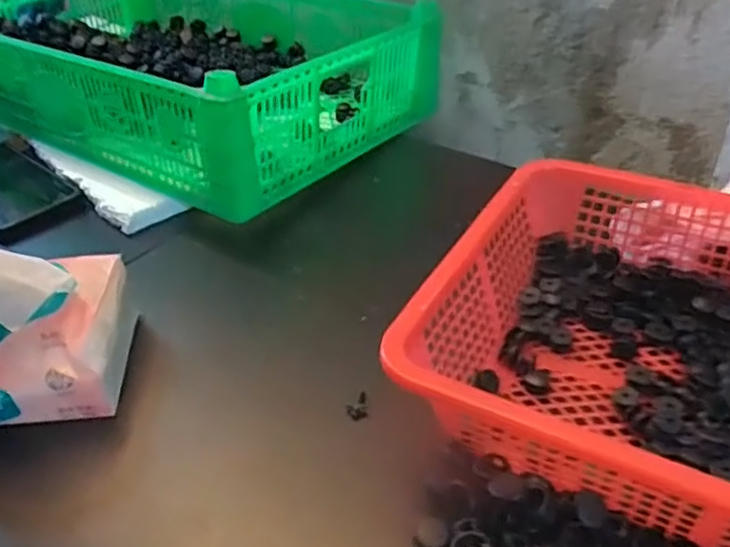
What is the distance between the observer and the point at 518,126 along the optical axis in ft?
2.34

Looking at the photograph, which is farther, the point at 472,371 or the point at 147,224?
the point at 147,224

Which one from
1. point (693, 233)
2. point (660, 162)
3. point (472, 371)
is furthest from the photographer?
point (660, 162)

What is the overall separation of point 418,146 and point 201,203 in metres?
0.22

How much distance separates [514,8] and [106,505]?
1.833 feet

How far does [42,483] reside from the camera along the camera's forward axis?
37.2 centimetres

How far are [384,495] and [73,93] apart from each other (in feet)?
1.50

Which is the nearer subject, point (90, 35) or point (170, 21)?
point (90, 35)

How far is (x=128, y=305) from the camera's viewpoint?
46.0 centimetres

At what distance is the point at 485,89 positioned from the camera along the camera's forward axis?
0.71 metres

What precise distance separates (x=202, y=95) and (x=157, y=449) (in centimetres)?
24.3

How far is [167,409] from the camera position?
394mm

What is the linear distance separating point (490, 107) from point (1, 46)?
48.0 cm

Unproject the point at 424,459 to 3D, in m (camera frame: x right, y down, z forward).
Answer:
(0.030, 0.094, 0.350)

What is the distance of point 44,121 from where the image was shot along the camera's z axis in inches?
25.33

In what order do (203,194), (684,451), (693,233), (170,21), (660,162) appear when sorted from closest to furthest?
(684,451) < (693,233) < (203,194) < (660,162) < (170,21)

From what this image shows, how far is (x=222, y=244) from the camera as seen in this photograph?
1.767ft

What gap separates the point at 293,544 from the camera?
0.33 meters

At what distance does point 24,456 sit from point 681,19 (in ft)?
1.91

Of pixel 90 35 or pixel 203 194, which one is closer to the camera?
pixel 203 194

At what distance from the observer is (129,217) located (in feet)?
1.76

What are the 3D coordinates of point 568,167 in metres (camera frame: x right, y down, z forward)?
(0.133, -0.069, 0.455)

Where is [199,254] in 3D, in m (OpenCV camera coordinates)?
(-0.129, -0.015, 0.527)
